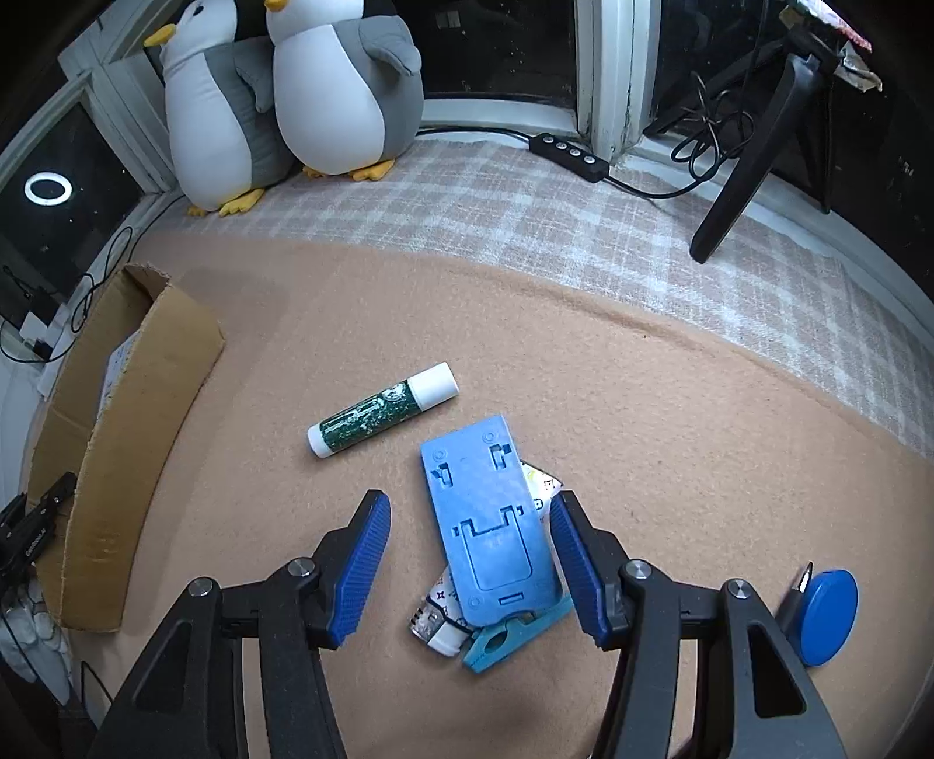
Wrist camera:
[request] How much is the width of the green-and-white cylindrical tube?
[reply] I'd estimate 1.6 centimeters.
